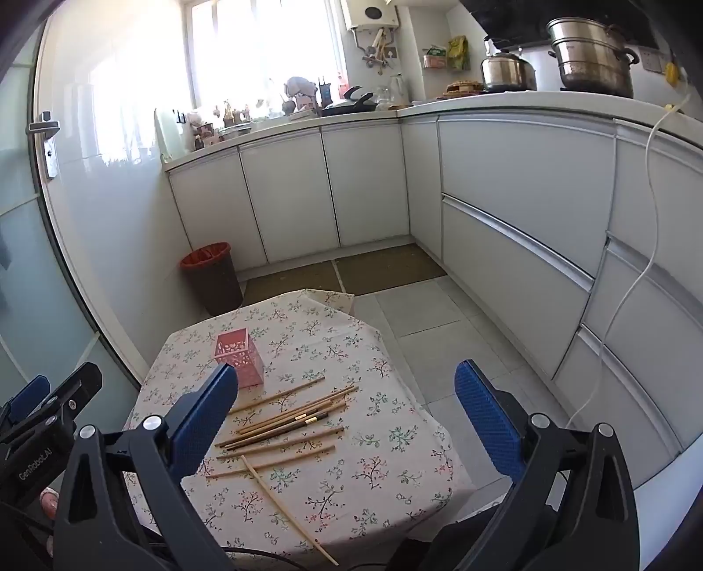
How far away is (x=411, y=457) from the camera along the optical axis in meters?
0.349

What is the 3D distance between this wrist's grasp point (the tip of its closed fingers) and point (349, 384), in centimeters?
39.3

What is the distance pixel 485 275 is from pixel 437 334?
27.1 cm

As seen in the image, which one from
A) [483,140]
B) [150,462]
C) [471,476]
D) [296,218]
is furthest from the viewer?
[296,218]

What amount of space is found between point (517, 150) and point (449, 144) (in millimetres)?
357

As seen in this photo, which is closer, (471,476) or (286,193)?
(471,476)

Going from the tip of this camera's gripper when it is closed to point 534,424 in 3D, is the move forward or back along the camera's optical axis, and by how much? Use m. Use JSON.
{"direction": "back", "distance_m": 0.067}

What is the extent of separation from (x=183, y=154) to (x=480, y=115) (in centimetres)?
147.6

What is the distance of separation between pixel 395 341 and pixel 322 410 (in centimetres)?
53.8

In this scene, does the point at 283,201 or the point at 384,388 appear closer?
the point at 384,388

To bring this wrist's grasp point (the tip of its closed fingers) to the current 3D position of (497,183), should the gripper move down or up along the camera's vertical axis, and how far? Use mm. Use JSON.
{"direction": "up", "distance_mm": 343}

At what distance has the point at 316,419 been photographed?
1.416 feet

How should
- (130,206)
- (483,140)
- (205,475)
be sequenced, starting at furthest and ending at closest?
1. (130,206)
2. (483,140)
3. (205,475)

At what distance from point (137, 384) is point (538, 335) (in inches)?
43.71

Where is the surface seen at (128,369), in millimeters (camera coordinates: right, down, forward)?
(-571, 206, 512)

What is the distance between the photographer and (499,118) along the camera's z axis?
1.717ft

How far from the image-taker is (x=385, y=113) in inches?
43.54

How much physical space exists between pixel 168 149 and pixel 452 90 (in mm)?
1496

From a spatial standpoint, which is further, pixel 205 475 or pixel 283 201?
pixel 283 201

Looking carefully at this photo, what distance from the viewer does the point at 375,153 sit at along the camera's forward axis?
122.4 cm

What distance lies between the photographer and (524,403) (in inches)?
24.12

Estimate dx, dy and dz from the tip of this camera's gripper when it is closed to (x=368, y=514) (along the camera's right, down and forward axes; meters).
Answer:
(0.029, 0.277, 0.151)

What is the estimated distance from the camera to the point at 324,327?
655mm

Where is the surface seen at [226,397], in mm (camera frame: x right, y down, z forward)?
(-49, 44, 97)

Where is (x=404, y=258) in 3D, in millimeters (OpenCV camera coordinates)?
(310, -167, 1423)

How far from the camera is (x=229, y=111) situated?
1.422m

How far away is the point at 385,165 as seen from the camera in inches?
49.85
